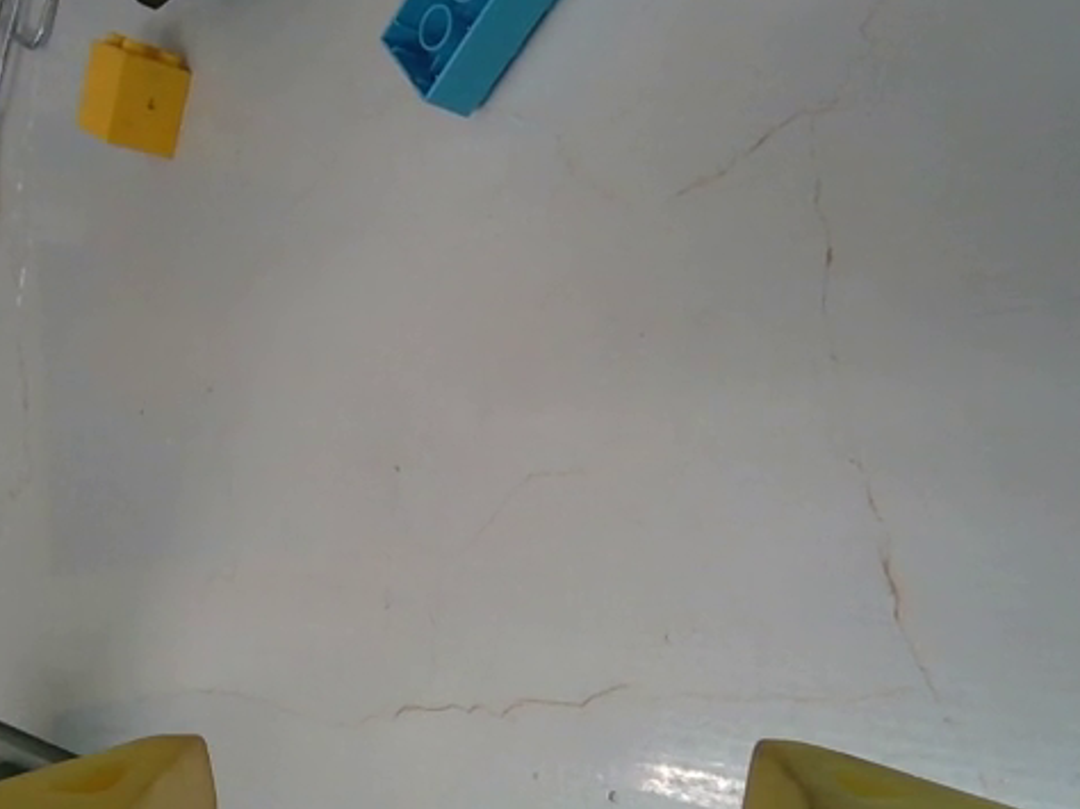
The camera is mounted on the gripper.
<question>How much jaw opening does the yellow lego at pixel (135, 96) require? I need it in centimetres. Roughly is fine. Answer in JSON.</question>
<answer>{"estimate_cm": 4}</answer>
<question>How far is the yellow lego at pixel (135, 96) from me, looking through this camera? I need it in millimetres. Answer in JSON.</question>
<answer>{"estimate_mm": 378}</answer>
